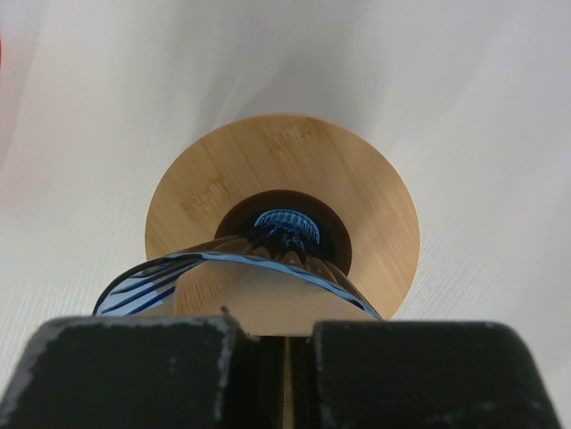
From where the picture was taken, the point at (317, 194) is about 14.5 centimetres away.
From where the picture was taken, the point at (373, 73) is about 23.1 centimetres away.
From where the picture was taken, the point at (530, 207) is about 26.2 centimetres away.
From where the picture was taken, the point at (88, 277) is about 28.2 centimetres away.
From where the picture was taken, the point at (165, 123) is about 24.2 centimetres away.
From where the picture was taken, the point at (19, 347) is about 30.5 centimetres away.
